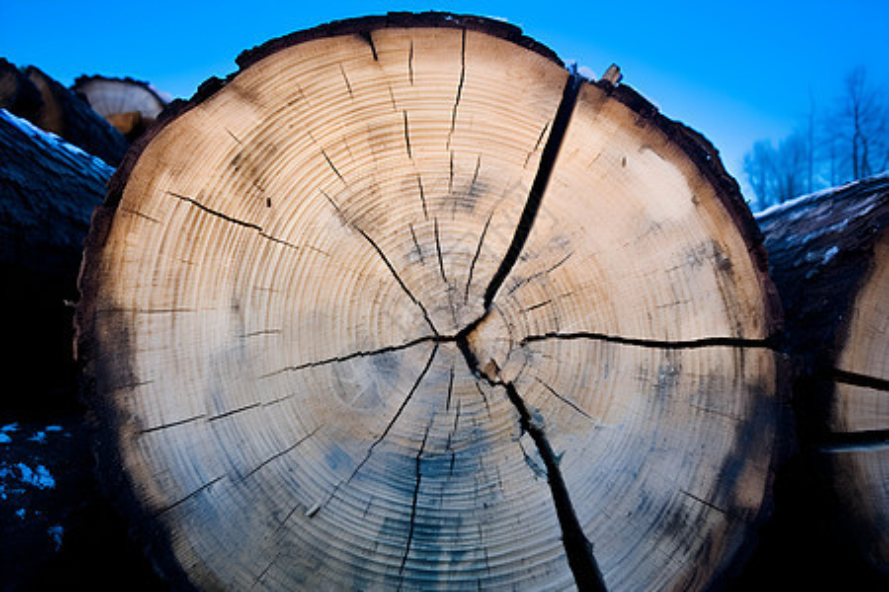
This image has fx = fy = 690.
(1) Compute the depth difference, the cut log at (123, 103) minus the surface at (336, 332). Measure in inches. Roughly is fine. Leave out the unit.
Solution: 76
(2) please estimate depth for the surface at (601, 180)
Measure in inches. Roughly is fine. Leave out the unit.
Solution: 34
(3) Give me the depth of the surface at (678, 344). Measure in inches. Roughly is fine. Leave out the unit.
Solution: 34
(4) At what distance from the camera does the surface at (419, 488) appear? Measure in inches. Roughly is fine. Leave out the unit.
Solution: 33
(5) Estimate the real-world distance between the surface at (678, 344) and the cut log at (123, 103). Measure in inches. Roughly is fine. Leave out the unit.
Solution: 104
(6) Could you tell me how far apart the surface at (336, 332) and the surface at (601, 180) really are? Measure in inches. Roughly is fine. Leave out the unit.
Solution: 15
